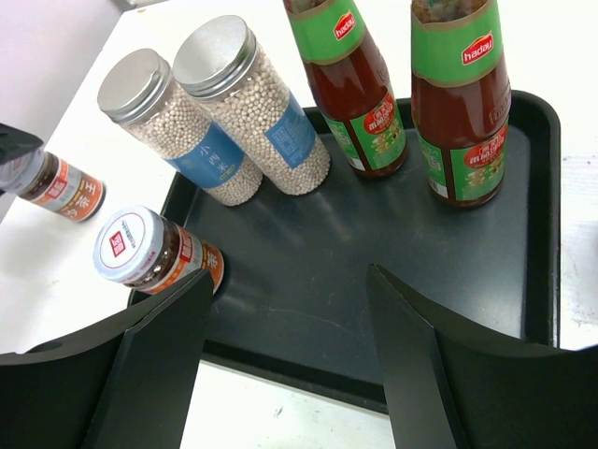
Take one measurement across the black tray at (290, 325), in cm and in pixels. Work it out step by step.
True size: about 25.8 cm
Edge pixels: (226, 267), (558, 243)
Apparent size = sqrt((558 - 226)^2 + (267 - 243)^2) = 333 px
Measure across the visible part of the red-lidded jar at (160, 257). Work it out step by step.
True size: about 5.7 cm
Edge pixels: (143, 292), (176, 226)
Apparent size = sqrt((176 - 143)^2 + (292 - 226)^2) = 74 px
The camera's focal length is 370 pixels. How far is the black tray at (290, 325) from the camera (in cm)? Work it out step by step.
Distance = focal length * true size / apparent size = 370 * 25.8 / 333 = 28.7 cm
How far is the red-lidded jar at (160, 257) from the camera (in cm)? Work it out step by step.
Distance = focal length * true size / apparent size = 370 * 5.7 / 74 = 28.5 cm
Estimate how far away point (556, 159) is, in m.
0.240
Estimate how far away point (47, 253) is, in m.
0.475
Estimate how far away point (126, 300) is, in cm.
38.2
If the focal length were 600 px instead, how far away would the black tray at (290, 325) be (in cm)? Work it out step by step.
Distance = focal length * true size / apparent size = 600 * 25.8 / 333 = 46.5 cm
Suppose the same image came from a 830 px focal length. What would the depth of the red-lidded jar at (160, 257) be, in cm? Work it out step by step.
Distance = focal length * true size / apparent size = 830 * 5.7 / 74 = 63.9 cm
